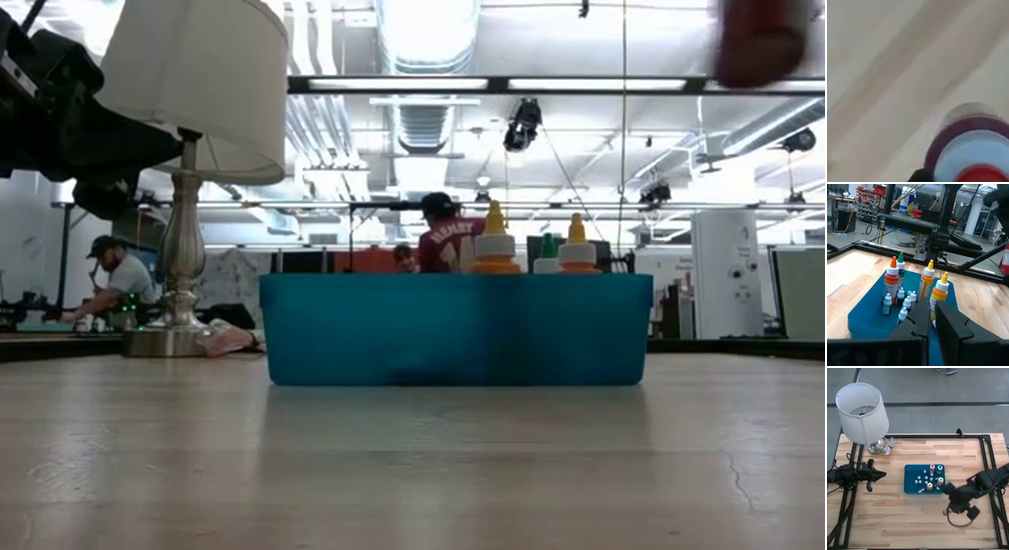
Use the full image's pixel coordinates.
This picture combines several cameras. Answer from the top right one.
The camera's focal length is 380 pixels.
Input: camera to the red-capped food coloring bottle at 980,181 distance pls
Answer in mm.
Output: ~95 mm
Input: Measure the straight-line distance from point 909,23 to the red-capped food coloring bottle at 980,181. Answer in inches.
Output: ~10.1 in
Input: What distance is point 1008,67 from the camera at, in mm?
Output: ~327 mm
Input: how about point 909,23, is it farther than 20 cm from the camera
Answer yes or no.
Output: yes
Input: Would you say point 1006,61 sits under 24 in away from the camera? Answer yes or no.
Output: yes
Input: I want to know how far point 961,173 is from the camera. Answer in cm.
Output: ~10.1 cm
